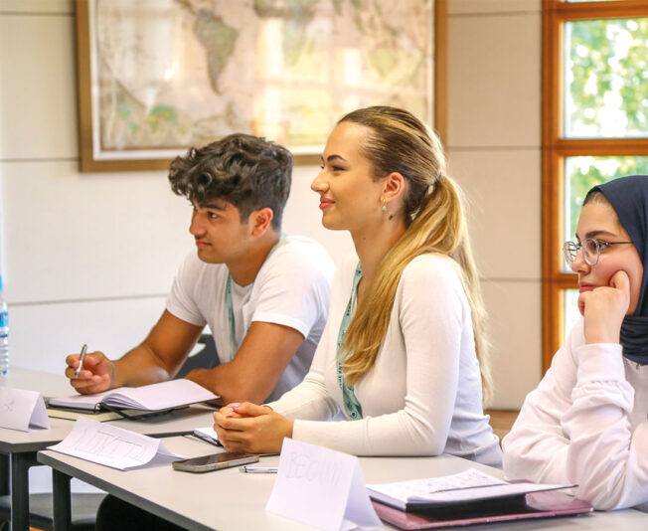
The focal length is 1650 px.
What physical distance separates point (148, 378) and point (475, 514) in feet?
8.05

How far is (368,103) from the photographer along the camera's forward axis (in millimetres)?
7886

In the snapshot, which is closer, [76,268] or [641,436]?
[641,436]

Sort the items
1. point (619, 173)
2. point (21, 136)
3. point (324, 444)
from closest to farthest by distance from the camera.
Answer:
1. point (324, 444)
2. point (21, 136)
3. point (619, 173)

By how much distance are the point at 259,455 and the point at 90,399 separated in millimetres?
1058

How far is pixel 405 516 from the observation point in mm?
2427

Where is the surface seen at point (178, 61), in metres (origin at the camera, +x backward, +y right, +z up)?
(-7.22, -0.64, 0.89)

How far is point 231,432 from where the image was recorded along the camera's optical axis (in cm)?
329

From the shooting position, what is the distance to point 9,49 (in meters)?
6.71

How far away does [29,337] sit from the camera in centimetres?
684

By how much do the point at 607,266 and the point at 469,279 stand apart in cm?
91

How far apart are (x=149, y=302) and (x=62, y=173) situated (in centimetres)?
73

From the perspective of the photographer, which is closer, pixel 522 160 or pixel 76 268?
pixel 76 268

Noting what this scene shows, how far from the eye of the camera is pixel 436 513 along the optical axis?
245cm

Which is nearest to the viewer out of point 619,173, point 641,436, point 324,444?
point 641,436

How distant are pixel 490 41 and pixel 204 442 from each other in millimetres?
5033

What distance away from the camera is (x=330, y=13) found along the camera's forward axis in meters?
7.72

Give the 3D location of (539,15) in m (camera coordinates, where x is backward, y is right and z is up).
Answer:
(-8.08, 1.05, 1.22)

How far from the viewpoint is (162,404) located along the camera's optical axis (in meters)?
3.97

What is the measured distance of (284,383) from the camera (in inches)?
184

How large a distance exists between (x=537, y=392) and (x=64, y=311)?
13.7 feet

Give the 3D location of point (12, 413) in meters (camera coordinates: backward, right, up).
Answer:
(-3.81, -0.72, -0.34)

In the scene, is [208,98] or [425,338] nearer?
[425,338]
